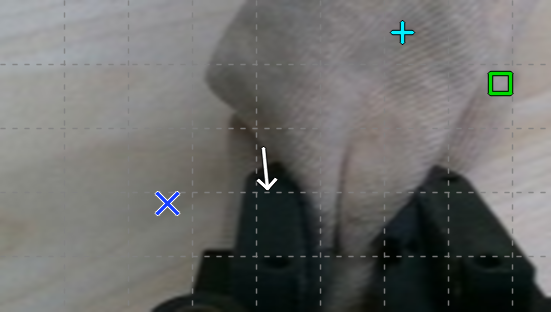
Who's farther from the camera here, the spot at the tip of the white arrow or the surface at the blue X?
The surface at the blue X
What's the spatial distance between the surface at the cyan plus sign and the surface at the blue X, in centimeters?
Roughly 6.2 centimetres
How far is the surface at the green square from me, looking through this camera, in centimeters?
Roughly 11.3 centimetres
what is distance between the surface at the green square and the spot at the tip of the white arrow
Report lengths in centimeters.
Roughly 4.7 centimetres
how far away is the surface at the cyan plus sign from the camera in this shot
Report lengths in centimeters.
Roughly 9.3 centimetres
